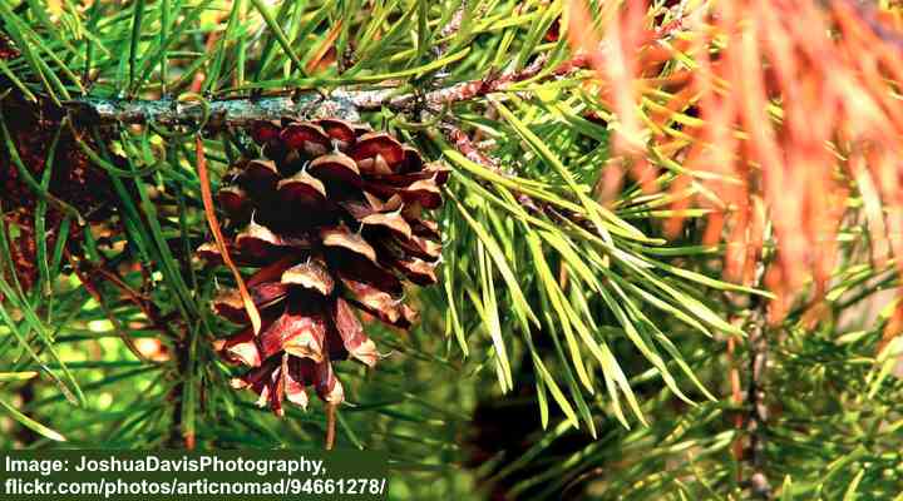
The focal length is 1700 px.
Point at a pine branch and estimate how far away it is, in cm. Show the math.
Position in the image: (301, 100)
Edges: (79, 119), (587, 63)
Size in the image = √((587 − 79)² + (119 − 63)²) = 511 px
True size ≈ 9.3 cm
Distance from the camera = focal length × true size ÷ size in the image = 1700 × 9.3 ÷ 511 = 30.9 cm
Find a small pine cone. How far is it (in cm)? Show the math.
Position in the image: (321, 251)
Edges: (274, 411), (364, 125)
Size in the image = √((364 − 274)² + (411 − 125)²) = 300 px
True size ≈ 5.3 cm
Distance from the camera = focal length × true size ÷ size in the image = 1700 × 5.3 ÷ 300 = 30.0 cm
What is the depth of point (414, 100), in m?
0.306
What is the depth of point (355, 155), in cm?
29.6
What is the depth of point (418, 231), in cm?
30.1
